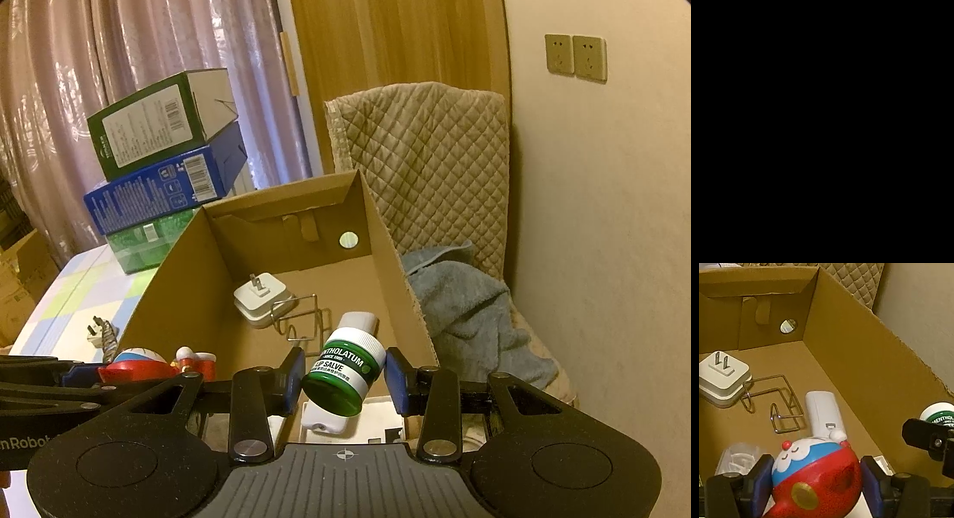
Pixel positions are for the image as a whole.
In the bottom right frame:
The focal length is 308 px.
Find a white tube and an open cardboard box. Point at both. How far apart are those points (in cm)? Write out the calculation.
White tube: at (823, 411), depth ≈ 35.6 cm
Open cardboard box: at (867, 340), depth ≈ 34.4 cm
Gap across the image ≈ 9.5 cm
Depth gap = 35.6 - 34.4 = 1.2 cm
Straight-line distance = √(gap across the image² + depth gap²) = √(9.5² + 1.2²) = 9.6 cm
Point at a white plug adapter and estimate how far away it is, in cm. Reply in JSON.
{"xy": [721, 379], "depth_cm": 34.5}
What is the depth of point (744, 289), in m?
0.368
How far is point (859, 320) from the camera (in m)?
0.350
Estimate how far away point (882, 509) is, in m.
0.102
